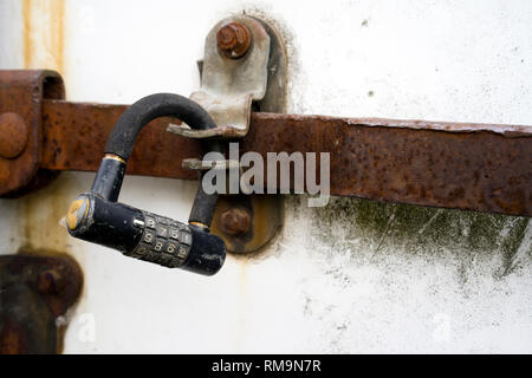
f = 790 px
- Tell me by how much the metal hasp bracket at pixel (x=231, y=108) is farther from the camera than the combination padlock at pixel (x=142, y=223). Use cm.
- Approximately 6 cm
- Estimate the camera's range to the rusted bolt head at pixel (x=233, y=40). Use cm.
- Approximately 43 cm
- Depth of the spot at (x=475, y=62) from the viewer? Use cm.
- Approximately 42 cm
- Give me the depth of the spot at (x=508, y=15). Use cm.
- Approximately 42 cm
- Given 23 cm, is the spot at (x=11, y=75) nearer the camera than that? Reply YES or NO.
- NO
